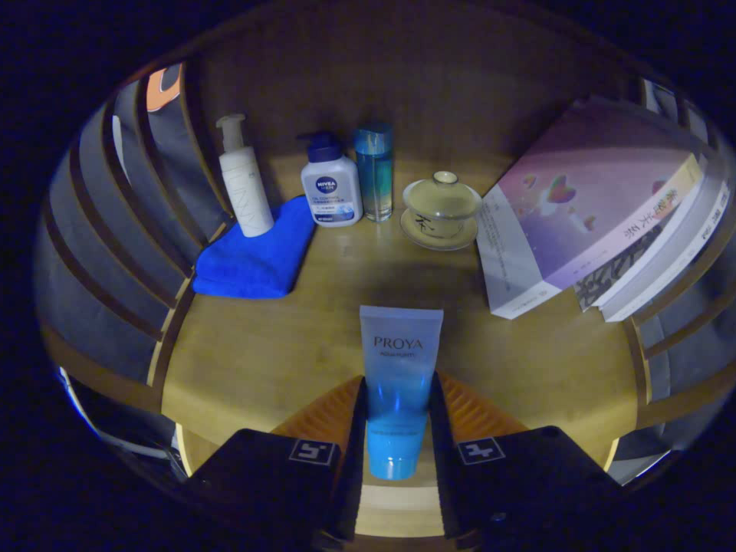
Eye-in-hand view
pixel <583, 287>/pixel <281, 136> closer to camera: Pixel <583, 287>
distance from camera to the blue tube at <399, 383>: 12 centimetres
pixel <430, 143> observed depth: 22 centimetres
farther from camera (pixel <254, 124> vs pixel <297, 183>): Pixel <297, 183>
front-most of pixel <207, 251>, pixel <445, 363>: Pixel <445, 363>
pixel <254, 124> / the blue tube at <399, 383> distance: 32 centimetres
